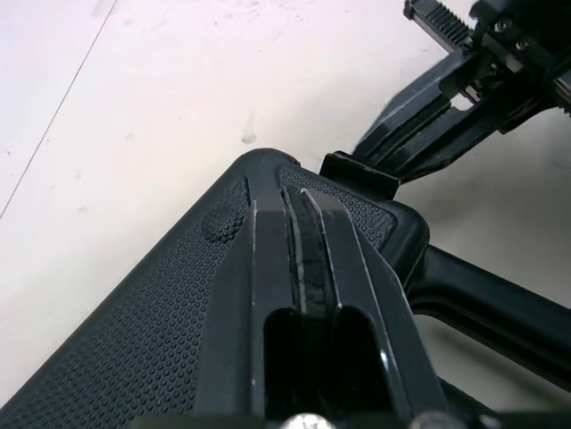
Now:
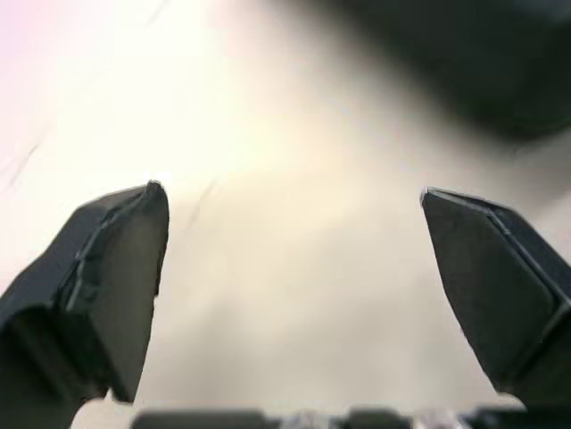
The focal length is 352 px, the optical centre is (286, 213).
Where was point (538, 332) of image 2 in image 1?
on the gripper
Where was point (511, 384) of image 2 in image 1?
on the gripper
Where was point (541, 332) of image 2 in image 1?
on the gripper
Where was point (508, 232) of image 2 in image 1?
on the gripper
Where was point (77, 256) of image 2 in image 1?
on the gripper
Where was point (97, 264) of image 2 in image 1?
on the gripper
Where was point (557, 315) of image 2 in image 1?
on the gripper
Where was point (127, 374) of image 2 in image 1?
on the gripper
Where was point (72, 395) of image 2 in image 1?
on the gripper
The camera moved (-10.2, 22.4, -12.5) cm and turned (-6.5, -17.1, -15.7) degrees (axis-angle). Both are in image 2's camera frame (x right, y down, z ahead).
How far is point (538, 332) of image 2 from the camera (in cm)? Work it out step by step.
In image 1: it moves with the camera, so can't triangulate
Depth ~ 5.9 cm
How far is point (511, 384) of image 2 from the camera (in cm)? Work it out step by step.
In image 1: it moves with the camera, so can't triangulate
Depth ~ 6.7 cm
